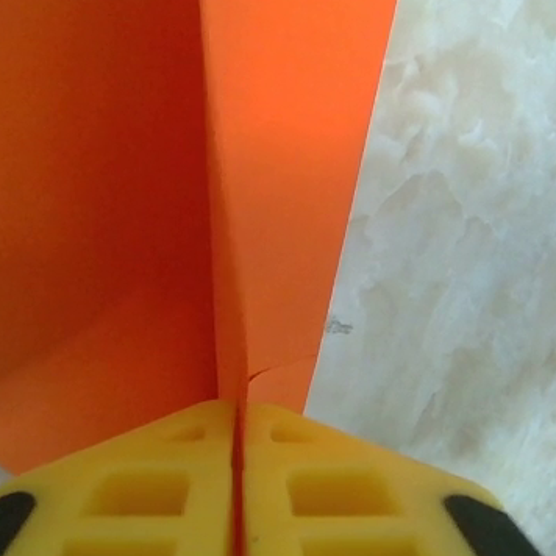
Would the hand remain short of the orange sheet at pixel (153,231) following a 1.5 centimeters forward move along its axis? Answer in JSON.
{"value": true}
